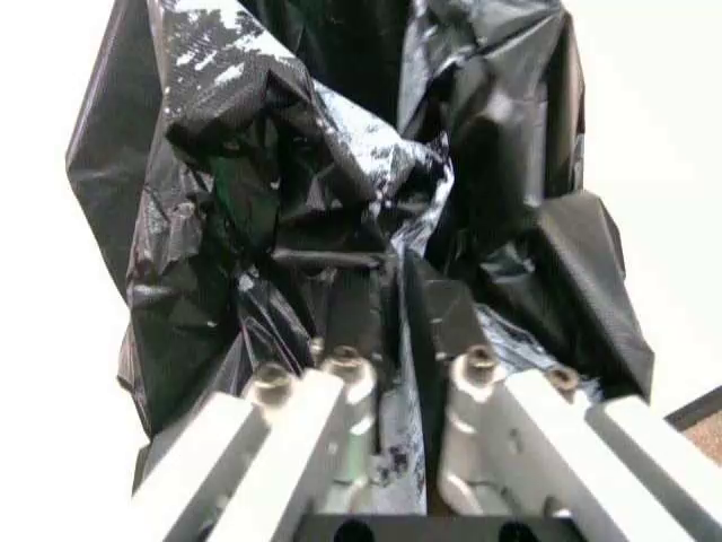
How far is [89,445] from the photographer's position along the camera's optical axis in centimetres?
30.6

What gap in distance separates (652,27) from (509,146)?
0.275 meters

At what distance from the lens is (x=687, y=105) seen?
13.45 inches

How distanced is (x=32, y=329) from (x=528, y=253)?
313 mm

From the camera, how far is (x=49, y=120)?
20.4 centimetres

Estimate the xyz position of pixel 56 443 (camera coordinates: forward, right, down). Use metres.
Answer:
(0.295, -0.247, 0.104)

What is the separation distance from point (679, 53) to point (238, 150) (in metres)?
0.386

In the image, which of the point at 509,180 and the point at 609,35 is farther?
the point at 609,35

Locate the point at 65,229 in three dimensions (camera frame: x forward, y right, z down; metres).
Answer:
(0.230, -0.187, -0.020)

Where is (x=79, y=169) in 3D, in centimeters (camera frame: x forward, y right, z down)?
(18.9, -14.6, -4.0)

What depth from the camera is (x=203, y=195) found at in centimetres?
13.5

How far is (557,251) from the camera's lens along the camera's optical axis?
0.128 meters

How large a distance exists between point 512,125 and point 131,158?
7.36 inches

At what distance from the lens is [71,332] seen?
0.259 meters

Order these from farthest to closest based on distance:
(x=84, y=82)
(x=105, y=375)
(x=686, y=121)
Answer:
1. (x=686, y=121)
2. (x=105, y=375)
3. (x=84, y=82)

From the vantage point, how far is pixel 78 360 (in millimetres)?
270

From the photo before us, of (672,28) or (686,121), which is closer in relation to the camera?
(672,28)

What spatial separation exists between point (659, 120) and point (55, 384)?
542mm

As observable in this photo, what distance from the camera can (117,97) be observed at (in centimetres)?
18.2

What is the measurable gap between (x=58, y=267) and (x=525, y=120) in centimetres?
28.2

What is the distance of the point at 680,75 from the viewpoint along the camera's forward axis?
32.5 centimetres

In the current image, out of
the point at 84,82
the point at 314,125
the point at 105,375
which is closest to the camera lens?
the point at 314,125

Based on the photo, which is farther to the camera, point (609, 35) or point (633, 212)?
point (633, 212)
